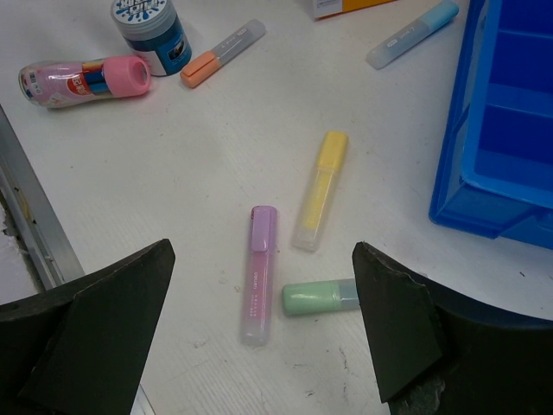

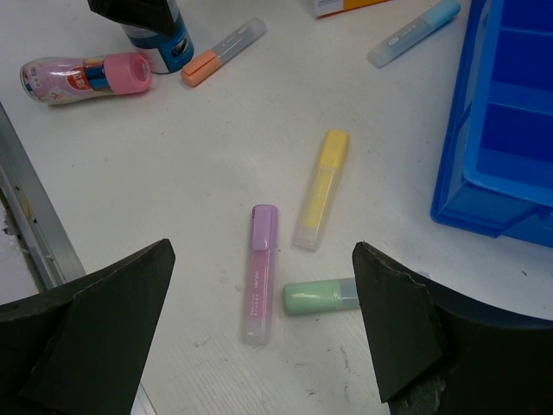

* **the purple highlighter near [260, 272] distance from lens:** 0.281 metres
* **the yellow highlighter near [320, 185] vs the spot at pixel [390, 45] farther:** the spot at pixel [390, 45]
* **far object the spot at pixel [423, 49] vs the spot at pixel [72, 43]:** the spot at pixel [72, 43]
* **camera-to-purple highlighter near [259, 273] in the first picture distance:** 0.282 metres
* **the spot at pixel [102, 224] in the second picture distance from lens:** 0.331 metres
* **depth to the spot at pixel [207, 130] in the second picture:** 0.361 metres
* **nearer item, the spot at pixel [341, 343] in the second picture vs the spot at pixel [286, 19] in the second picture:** the spot at pixel [341, 343] in the second picture
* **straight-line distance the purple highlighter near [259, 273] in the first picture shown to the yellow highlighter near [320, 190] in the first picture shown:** 0.091 metres
